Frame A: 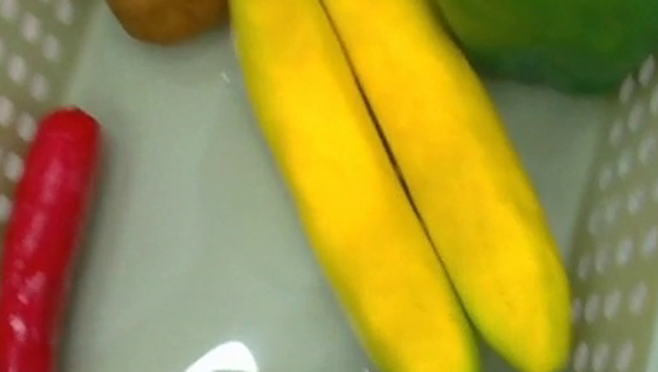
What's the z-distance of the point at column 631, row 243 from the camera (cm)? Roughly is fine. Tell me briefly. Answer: Estimated at 20 centimetres.
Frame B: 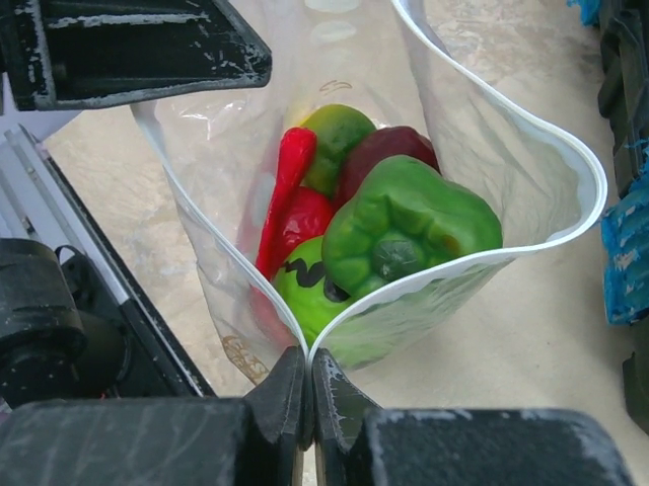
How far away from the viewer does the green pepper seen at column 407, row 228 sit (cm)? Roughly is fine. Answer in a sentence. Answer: That's 18 centimetres.
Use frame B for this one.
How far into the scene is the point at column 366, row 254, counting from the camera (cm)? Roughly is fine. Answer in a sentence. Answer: The point at column 366, row 254 sits about 19 centimetres away.
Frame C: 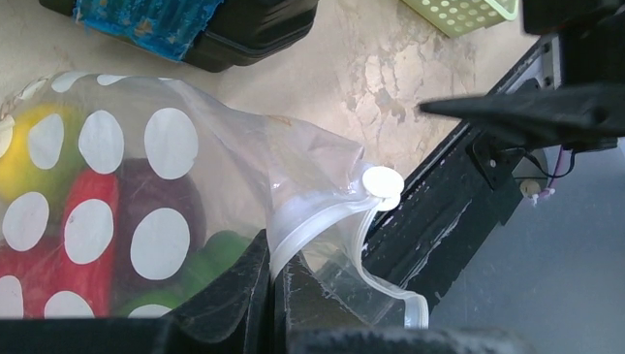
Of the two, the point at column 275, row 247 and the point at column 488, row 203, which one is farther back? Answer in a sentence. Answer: The point at column 488, row 203 is the farther one.
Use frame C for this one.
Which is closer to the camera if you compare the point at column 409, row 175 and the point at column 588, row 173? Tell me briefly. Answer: Going with the point at column 409, row 175.
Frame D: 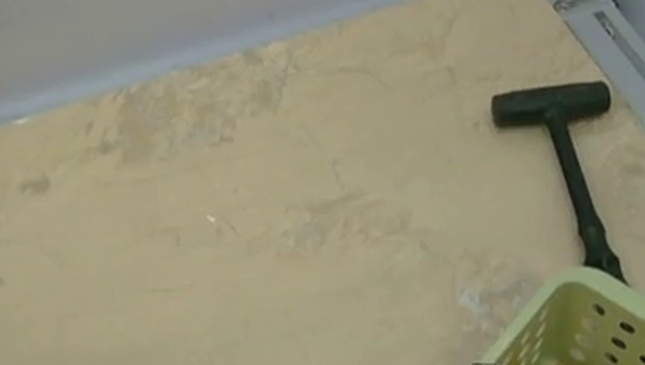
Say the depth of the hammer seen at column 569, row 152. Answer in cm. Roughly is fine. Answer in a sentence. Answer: The camera is 51 centimetres from the hammer seen at column 569, row 152.
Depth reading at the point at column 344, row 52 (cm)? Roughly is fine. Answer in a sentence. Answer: That's 60 centimetres.
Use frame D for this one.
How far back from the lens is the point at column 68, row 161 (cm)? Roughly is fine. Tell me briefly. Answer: About 56 centimetres from the camera.
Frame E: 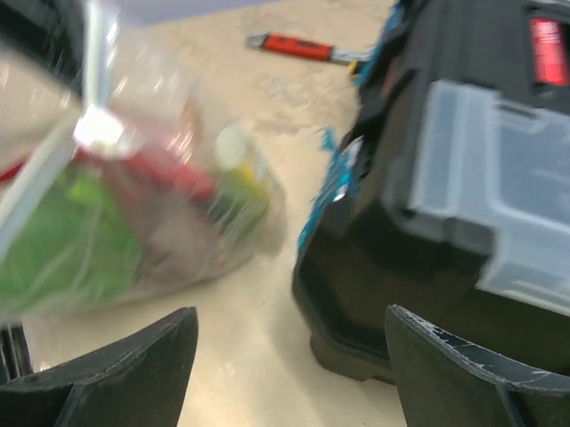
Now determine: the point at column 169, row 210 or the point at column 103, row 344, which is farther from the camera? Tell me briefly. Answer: Farther: the point at column 103, row 344
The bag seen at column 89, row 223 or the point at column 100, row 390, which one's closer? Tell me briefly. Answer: Going with the point at column 100, row 390.
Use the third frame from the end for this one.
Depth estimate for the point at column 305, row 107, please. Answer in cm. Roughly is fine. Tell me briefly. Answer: Estimated at 41 centimetres.
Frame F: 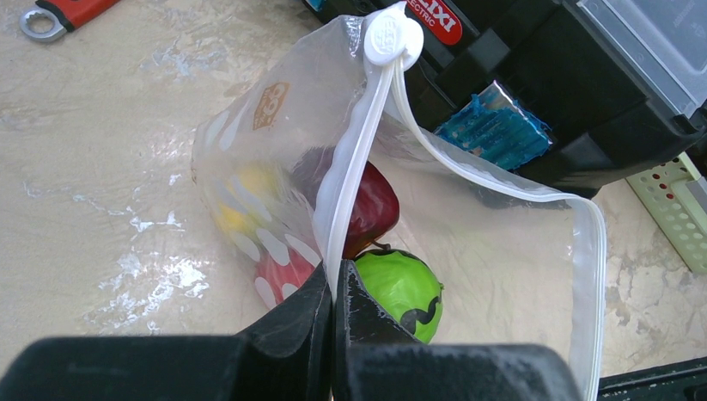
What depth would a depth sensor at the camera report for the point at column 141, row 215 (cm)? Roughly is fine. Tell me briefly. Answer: Depth: 33 centimetres.
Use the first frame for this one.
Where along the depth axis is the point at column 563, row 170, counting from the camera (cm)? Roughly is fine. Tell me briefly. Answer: About 26 centimetres from the camera.
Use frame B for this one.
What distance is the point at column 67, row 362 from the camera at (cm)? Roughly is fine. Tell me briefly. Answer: 25 centimetres or so.
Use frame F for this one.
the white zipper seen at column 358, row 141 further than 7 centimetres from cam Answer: yes
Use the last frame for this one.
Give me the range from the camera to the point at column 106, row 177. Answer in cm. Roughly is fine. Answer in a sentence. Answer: That's 33 centimetres.
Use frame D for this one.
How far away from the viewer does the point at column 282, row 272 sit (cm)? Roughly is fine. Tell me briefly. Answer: Close to 50 centimetres.
